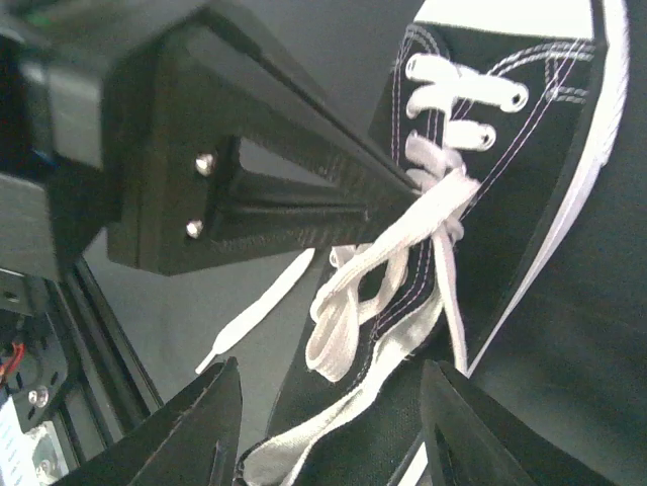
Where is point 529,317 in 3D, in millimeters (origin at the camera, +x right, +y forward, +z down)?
(81, 152, 28)

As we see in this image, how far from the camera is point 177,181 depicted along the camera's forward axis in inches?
3.75

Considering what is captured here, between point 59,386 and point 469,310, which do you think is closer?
point 469,310

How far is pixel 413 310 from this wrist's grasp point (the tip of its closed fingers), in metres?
0.042

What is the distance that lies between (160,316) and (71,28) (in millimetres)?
224

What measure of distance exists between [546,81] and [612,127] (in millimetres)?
28

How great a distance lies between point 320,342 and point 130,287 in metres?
0.214

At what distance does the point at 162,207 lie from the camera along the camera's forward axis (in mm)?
99

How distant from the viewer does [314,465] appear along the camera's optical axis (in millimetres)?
149

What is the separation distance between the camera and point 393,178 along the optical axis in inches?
4.42

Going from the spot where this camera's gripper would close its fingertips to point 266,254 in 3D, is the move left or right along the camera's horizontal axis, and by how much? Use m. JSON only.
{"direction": "left", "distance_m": 0.019}

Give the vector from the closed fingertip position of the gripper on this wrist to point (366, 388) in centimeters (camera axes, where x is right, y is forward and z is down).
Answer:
(1.4, 4.6, 1.8)

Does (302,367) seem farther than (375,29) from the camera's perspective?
No

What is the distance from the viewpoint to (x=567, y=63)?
0.439 feet

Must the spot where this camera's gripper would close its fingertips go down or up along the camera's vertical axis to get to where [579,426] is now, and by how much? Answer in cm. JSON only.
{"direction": "down", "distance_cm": 3.1}

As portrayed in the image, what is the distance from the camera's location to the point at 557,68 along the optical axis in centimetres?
13.5

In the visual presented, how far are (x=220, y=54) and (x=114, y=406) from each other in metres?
0.261

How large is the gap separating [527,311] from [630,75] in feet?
0.328

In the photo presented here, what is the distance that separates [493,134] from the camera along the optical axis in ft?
0.472

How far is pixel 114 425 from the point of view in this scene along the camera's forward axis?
25.7 cm

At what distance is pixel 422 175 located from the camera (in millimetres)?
134

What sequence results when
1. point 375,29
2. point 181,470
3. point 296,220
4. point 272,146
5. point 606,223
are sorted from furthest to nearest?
1. point 375,29
2. point 606,223
3. point 296,220
4. point 272,146
5. point 181,470

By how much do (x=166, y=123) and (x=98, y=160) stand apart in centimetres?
2.0

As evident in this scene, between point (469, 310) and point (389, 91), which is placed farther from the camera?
point (389, 91)

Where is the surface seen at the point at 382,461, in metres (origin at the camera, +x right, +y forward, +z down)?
(0.022, 0.138, 0.076)

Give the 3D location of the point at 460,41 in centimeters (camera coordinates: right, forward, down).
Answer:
(5.4, 14.9, -7.7)

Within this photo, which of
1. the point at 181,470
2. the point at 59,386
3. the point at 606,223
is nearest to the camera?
the point at 181,470
